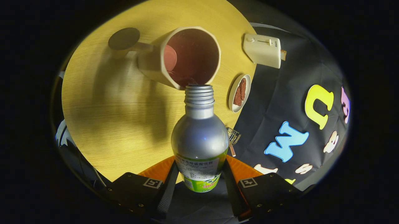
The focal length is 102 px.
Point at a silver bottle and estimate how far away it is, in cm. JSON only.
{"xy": [200, 136], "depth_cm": 8.6}
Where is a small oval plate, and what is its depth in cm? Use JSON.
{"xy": [232, 99], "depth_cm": 41.0}
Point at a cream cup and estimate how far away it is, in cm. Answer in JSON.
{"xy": [184, 58], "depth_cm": 17.4}
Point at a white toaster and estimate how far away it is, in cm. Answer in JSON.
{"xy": [263, 49], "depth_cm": 26.5}
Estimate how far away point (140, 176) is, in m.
0.068
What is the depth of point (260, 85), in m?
0.616
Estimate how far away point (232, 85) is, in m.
0.397
